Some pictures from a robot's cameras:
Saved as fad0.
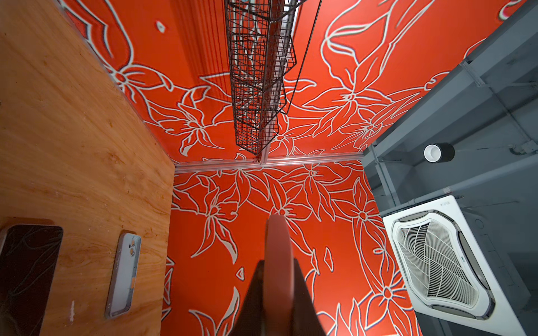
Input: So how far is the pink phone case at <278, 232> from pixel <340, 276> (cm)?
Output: 85.9 centimetres.
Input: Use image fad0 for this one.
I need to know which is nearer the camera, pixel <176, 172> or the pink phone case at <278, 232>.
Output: The pink phone case at <278, 232>.
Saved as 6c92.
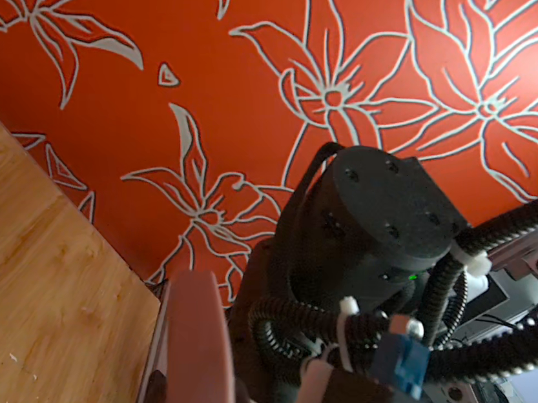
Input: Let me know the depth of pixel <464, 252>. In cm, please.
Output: 20.6 centimetres.
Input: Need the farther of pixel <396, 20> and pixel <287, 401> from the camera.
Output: Pixel <396, 20>.
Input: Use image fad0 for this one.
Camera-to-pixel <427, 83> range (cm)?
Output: 62.3 centimetres.
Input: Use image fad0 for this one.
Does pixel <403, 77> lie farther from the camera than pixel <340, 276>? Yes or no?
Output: No.
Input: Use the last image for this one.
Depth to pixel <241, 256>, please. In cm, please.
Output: 86.5 centimetres.
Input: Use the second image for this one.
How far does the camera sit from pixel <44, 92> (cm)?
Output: 70.7 centimetres.
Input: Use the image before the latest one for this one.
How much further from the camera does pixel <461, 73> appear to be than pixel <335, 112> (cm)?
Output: 107.6 centimetres.
